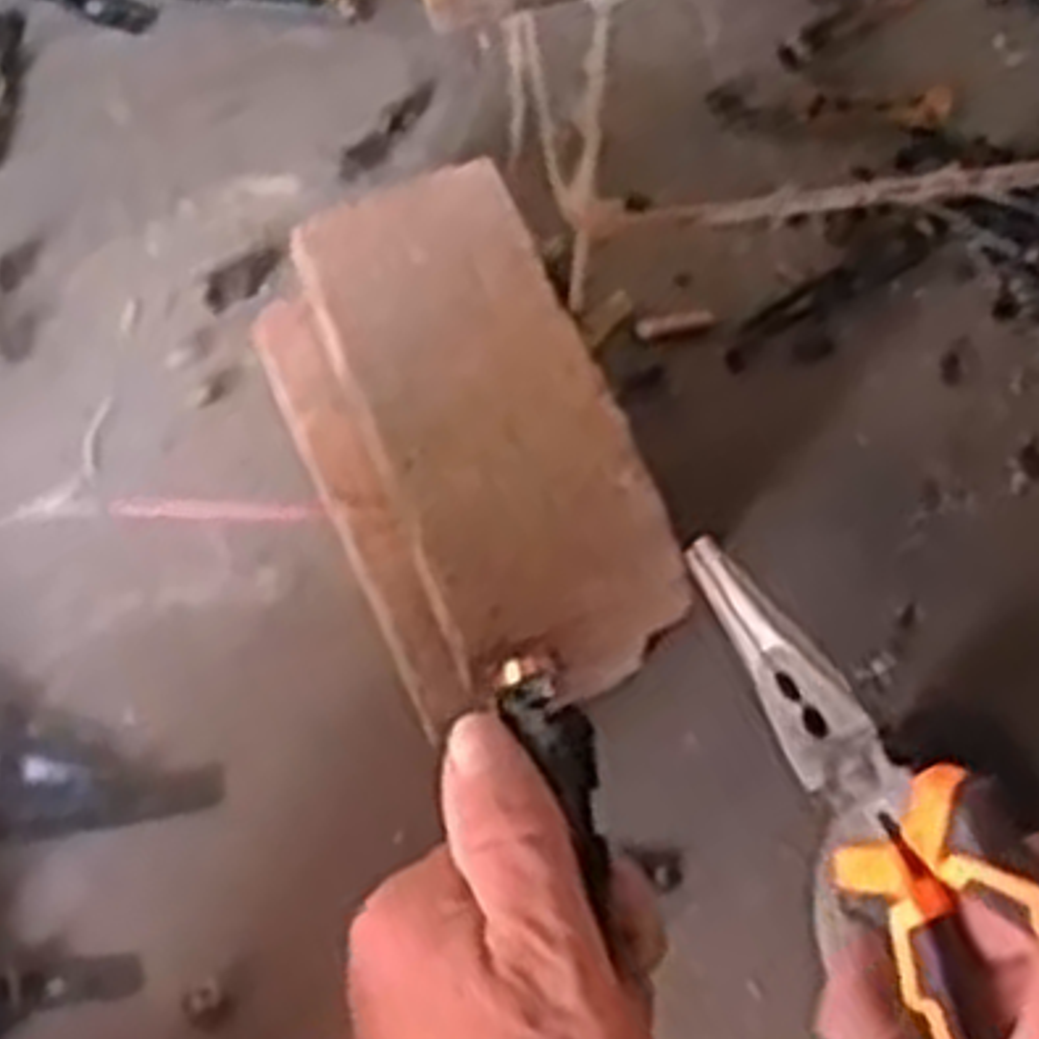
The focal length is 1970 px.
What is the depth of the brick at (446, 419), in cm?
89.7
